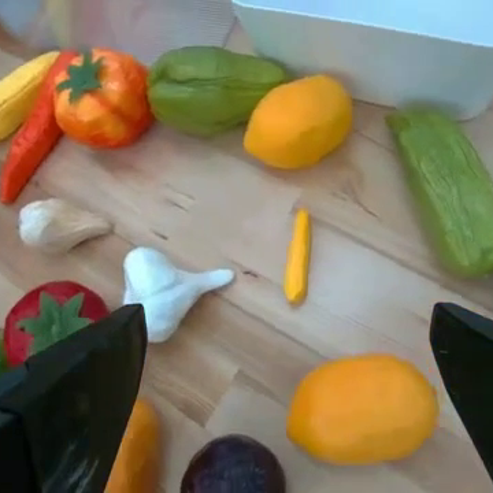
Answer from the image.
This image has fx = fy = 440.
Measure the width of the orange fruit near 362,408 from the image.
5 cm

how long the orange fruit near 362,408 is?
Estimated 8 cm.

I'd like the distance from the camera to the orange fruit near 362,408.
I'd say 22 cm.

